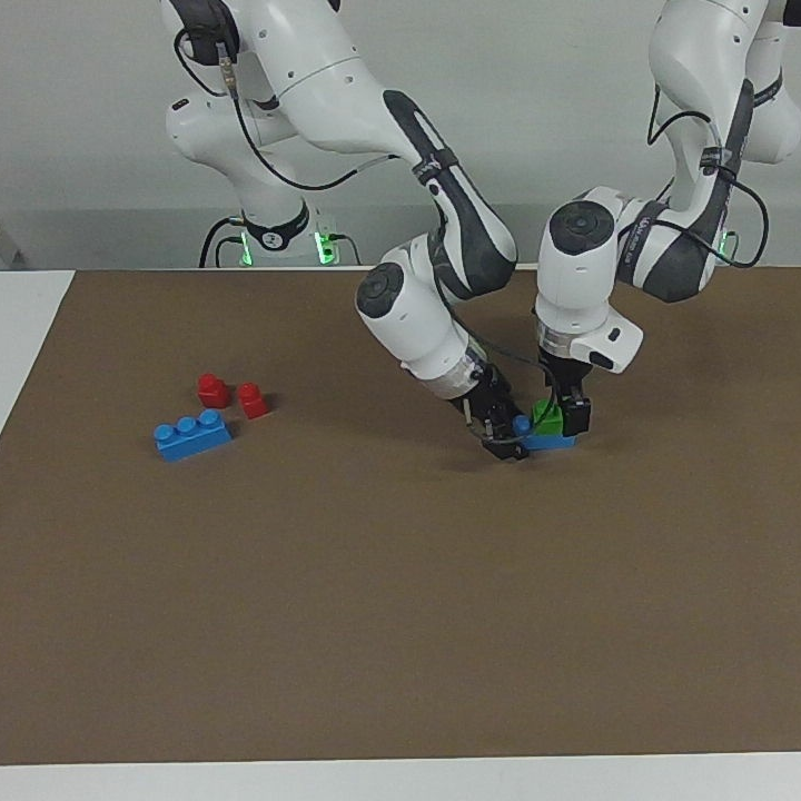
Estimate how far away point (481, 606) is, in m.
0.883
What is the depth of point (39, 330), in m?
1.135
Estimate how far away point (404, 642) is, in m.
0.857
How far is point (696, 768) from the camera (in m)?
0.777
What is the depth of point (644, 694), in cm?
82.5
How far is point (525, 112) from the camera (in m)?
1.686
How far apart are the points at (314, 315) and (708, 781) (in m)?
0.892
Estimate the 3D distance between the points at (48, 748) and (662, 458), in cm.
85.5
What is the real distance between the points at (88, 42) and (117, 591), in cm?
126.2
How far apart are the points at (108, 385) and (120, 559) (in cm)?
30.6
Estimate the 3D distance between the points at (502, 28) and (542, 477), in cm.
107.5
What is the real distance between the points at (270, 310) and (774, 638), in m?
0.924
